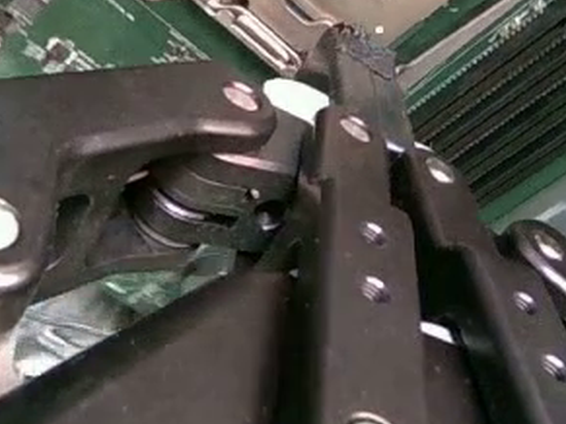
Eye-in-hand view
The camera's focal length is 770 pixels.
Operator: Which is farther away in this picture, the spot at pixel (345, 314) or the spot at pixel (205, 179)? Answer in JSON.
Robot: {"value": "spot at pixel (205, 179)"}
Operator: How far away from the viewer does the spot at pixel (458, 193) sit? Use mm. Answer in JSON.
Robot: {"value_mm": 123}
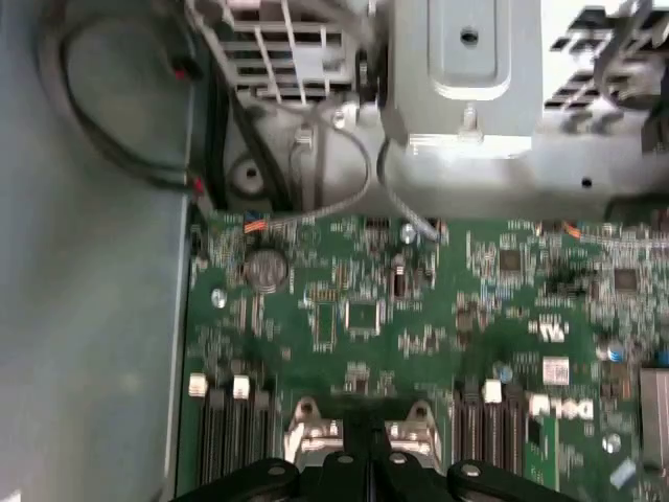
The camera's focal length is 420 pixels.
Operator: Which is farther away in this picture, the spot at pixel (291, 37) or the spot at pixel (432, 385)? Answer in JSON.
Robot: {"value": "spot at pixel (432, 385)"}
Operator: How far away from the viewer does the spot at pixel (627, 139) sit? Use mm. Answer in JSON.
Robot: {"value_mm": 227}
